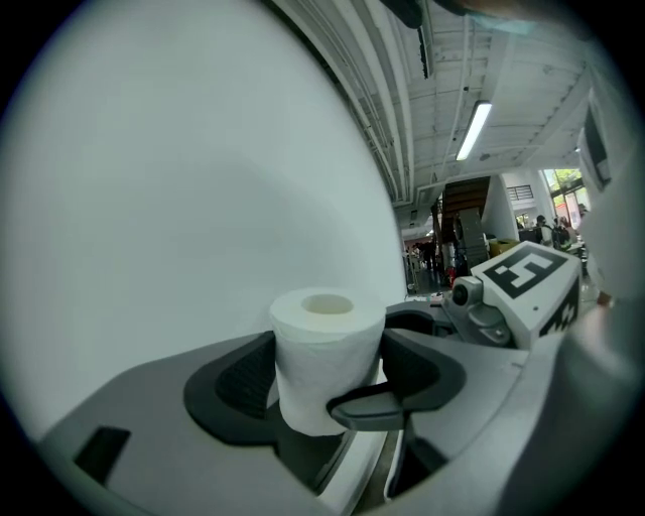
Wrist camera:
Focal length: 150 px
Input: which one is more distant the toilet paper roll at <328, 352> or pixel <295, 220>
Output: pixel <295, 220>
Input: I need to know: is pixel <314, 127> over 7 inches from the camera? Write 1 for yes and 0 for no.
Output: 1
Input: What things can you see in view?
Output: I can see a white toilet paper roll in my gripper, a white block with black-and-white marker patterns, a ceiling light, pipes along the ceiling, and some people and windows in the background.
Input: So which is further, pixel <321, 184> or pixel <199, 253>?
Output: pixel <321, 184>
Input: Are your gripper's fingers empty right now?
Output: No, they are holding something.
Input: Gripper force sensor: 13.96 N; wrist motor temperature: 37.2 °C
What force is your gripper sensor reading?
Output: My gripper force sensor reads 13.96 N.
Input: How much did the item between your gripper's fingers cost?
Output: I can't tell what it cost from the photo.
